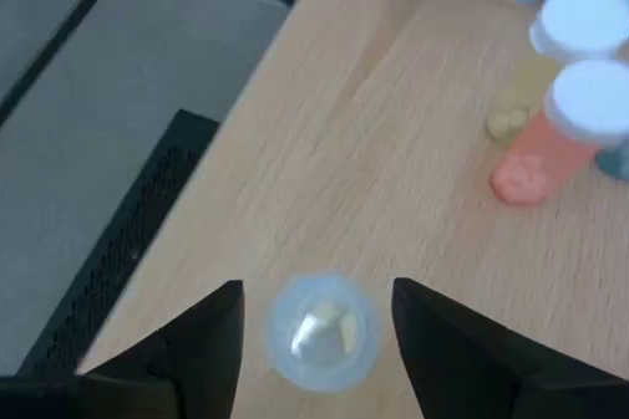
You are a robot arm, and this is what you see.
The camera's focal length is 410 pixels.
**Question:** After exchanging the two side halves of this picture, would the right half contain the cap at (598, 98)?
[A] no
[B] yes
**Answer:** A

**Question:** Within the frame, could more equal-width items be lined up side by side to the left of the cap at (598, 98) than to its right?
[A] yes
[B] no
**Answer:** A

